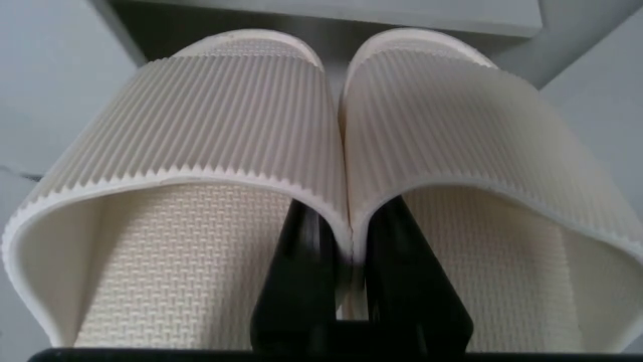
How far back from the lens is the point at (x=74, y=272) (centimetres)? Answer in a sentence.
It's roughly 11 cm from the lens.

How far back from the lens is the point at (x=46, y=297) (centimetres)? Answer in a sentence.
It's roughly 10 cm from the lens.

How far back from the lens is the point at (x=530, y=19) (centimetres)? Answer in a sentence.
It's roughly 21 cm from the lens.

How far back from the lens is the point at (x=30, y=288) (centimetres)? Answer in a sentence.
It's roughly 9 cm from the lens.

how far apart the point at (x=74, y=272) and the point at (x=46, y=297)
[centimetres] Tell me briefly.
1 cm or so.

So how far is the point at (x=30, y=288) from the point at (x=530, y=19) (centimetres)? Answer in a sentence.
The distance is about 28 cm.

